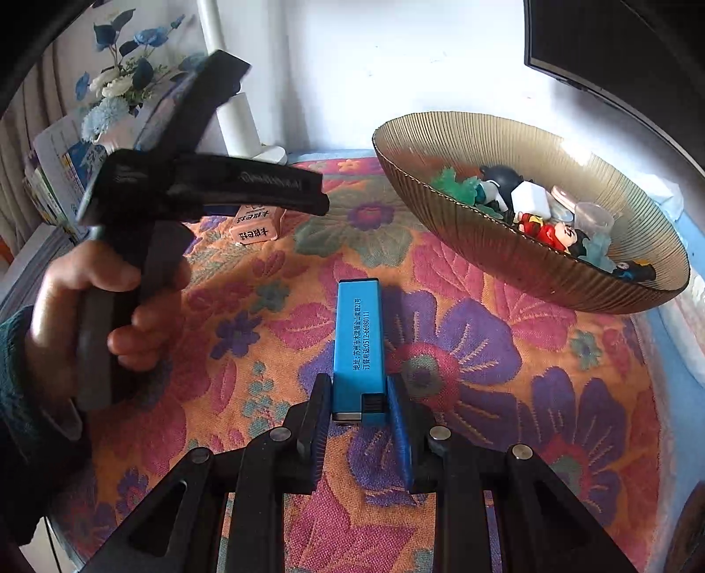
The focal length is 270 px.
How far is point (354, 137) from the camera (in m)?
0.344
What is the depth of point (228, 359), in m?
0.143
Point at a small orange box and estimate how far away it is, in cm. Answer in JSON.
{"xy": [258, 223], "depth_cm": 19.5}
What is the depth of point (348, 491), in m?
0.097
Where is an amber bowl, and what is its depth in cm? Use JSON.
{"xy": [414, 146], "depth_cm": 21.1}
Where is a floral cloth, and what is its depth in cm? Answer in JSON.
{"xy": [507, 366], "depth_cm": 12.4}
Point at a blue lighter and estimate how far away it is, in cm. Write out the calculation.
Location: (358, 361)
Edges: (334, 351), (383, 351)
Size in the image = 383 - 334 = 49 px
Actual size: about 2.3 cm
Distance from the camera = focal length * actual size / size in the image = 270 * 2.3 / 49 = 12.7 cm
